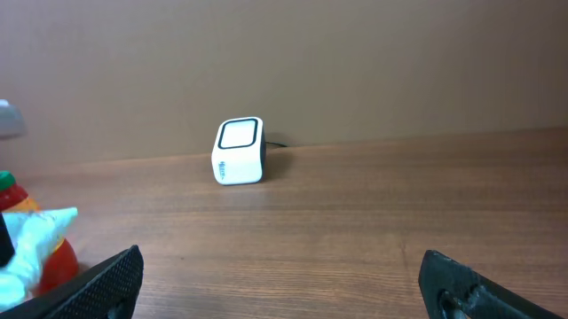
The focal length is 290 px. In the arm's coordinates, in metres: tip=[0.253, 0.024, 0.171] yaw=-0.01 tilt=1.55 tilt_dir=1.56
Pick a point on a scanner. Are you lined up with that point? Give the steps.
Scanner: pixel (240, 151)
Where the gripper would land if it went straight down: below the image
Offset right in the image ~ -0.093 m
Offset up in the image ~ 0.388 m
Image right, in the arm's axes = (cos(yaw), sin(yaw)) = (cos(-0.01), sin(-0.01)) = (1.000, -0.010)
Image up, in the arm's axes = (-sin(yaw), cos(yaw)) = (0.010, 1.000)
Move = offset right * image right + offset up * image up = -0.093 * (1.000, -0.010) + 0.388 * (0.010, 1.000) = (-0.089, 0.389) m
New position = tip + move = (0.253, 0.024) + (-0.089, 0.389) = (0.164, 0.413) m
Distance to move = sqrt((-0.089)**2 + 0.389**2) = 0.399 m
Lined up (within 0.02 m)? 0.399 >= 0.02, so no
